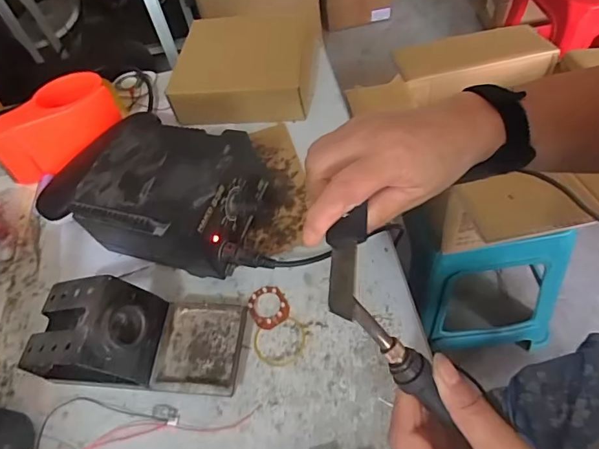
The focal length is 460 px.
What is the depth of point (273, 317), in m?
0.406
